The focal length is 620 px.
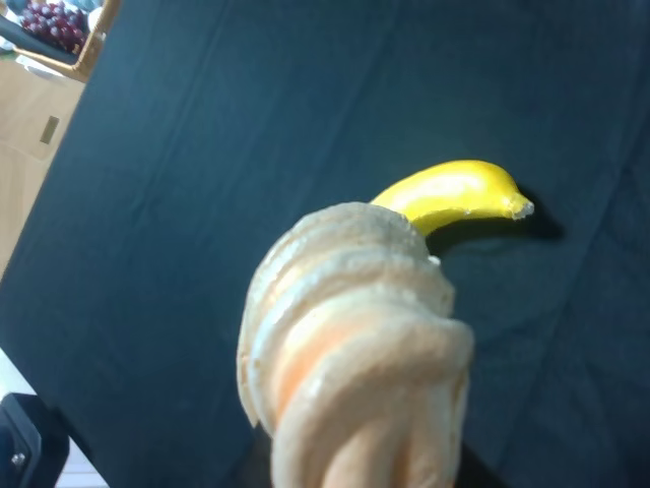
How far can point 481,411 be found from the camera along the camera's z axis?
0.320 meters

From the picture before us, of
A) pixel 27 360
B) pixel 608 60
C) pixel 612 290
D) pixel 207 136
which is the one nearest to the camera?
pixel 612 290

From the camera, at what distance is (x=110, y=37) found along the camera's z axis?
673mm

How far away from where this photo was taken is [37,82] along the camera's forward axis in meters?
1.915

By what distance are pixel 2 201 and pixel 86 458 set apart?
1.574m

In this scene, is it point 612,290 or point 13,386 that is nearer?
point 612,290

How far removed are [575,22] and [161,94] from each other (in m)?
0.369

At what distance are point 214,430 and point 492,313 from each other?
0.684ft

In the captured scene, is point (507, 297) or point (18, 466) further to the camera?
point (18, 466)

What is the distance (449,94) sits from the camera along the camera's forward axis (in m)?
0.387

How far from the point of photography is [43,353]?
0.575 metres

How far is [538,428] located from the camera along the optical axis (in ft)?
0.989

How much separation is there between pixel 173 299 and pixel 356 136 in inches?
7.64

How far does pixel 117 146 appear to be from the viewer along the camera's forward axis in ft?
1.957

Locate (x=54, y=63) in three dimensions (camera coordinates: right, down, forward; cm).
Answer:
(-44.5, -29.6, 102.1)

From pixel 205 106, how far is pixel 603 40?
31.9 centimetres

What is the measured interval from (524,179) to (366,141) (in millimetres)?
115

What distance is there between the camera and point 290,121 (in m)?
0.464

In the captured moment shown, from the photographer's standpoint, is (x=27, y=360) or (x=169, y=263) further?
(x=27, y=360)

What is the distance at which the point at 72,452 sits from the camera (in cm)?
50.2

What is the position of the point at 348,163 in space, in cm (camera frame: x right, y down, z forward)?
(1.5, -5.5, 41.8)

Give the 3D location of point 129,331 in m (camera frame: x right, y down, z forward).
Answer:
(-0.161, 0.071, 0.507)

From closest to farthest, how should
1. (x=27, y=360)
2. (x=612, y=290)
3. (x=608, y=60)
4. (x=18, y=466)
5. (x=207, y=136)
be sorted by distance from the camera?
(x=612, y=290) → (x=608, y=60) → (x=18, y=466) → (x=207, y=136) → (x=27, y=360)
